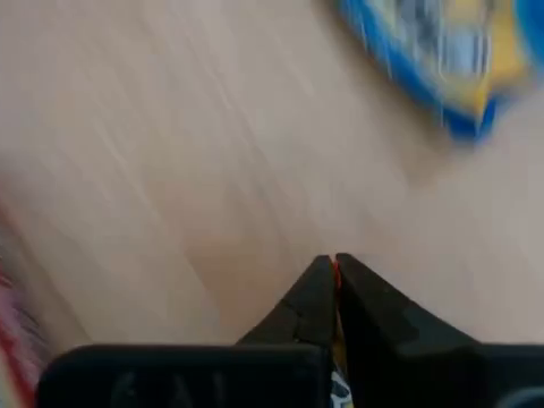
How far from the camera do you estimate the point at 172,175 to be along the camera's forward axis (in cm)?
14.5

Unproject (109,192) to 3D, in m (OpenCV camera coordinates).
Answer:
(-0.062, -0.005, 0.144)

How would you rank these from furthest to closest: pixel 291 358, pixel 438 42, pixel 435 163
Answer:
pixel 435 163, pixel 438 42, pixel 291 358

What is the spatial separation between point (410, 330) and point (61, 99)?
144mm

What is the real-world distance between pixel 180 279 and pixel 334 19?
0.122 m

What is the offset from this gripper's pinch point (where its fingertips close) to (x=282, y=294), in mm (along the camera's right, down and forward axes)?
(-12, 18, 42)

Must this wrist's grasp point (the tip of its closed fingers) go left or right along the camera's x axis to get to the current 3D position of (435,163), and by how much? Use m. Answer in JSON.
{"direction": "right", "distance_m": 0.054}

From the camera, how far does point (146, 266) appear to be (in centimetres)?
14.6

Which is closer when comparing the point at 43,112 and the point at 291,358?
the point at 291,358

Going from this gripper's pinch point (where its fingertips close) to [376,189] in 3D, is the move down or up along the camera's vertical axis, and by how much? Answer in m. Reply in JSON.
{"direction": "up", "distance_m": 0.025}

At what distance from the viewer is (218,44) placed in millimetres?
145

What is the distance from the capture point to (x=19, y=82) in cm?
14.0

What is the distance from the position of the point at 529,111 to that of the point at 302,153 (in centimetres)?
10.6

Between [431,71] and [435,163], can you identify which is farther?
[435,163]

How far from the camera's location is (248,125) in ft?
0.483

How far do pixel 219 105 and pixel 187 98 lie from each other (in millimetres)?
13

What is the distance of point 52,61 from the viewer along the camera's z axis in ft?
0.462

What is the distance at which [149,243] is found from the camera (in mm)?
145

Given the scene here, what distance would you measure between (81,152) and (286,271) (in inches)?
3.61

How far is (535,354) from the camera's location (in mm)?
33

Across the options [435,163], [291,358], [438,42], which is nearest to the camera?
[291,358]

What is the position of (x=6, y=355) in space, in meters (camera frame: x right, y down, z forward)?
(-0.083, 0.047, 0.118)

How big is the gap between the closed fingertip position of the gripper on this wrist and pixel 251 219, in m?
0.049

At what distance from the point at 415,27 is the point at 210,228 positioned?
10.9 centimetres

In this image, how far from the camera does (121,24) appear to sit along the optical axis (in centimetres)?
14.2

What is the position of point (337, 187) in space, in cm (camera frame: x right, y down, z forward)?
(2.7, -0.7, 15.1)
